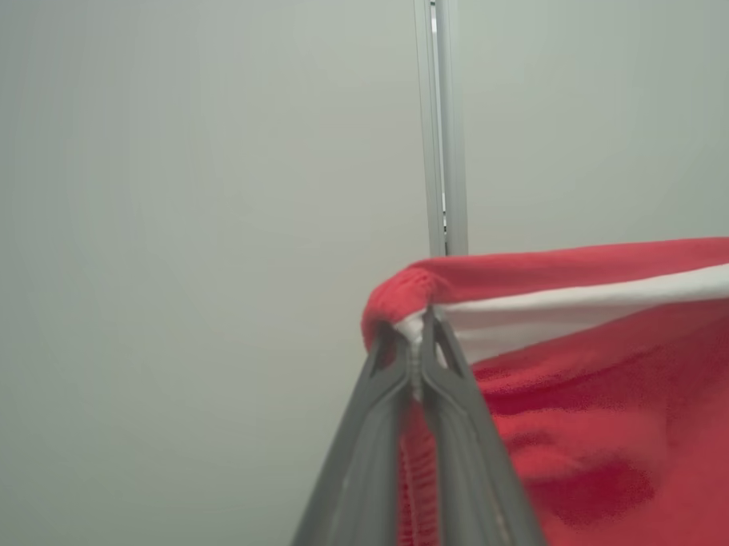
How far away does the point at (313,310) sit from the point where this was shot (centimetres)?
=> 59 centimetres
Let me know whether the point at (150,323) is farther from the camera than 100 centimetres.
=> no
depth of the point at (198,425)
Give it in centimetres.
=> 58 centimetres
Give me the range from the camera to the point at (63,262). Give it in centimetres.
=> 51 centimetres
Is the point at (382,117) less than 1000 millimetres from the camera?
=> yes
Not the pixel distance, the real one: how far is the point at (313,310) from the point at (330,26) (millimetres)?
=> 387 millimetres
